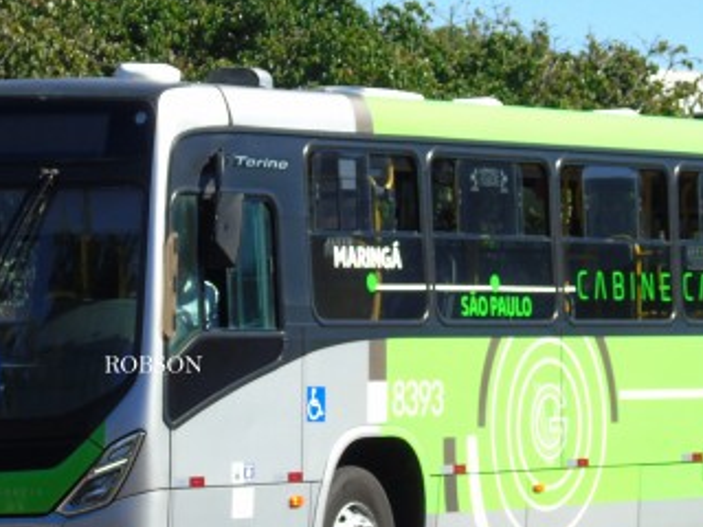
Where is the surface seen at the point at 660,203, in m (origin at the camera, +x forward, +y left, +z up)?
(19.40, -2.14, 0.42)

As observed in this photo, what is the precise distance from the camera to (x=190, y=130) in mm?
15695

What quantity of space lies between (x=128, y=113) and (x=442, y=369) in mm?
2895

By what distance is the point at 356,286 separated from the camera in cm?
1678

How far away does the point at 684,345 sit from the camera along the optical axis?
19.4m

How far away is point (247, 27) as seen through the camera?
47.0m

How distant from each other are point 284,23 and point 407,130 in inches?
1142

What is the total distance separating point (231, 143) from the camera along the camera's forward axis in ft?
52.4

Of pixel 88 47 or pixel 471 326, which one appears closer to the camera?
pixel 471 326

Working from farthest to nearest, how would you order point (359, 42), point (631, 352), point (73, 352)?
point (359, 42) > point (631, 352) > point (73, 352)

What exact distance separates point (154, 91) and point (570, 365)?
4.07 meters

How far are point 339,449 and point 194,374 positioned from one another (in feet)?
4.37

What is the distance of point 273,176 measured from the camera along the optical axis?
16300 millimetres

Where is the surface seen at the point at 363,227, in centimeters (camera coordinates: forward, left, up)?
(1691, -7, 22)

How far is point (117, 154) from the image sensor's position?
15.5m

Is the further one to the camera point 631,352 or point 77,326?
point 631,352

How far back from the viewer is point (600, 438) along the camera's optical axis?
18.6 meters

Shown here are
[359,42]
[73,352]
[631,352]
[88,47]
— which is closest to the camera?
[73,352]

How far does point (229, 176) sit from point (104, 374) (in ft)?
4.80

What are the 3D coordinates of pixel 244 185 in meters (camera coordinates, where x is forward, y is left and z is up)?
(16.08, 0.61, 0.45)

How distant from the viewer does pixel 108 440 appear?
49.6 feet

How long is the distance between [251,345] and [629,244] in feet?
13.3

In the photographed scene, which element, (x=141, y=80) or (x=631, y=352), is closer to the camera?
(x=141, y=80)
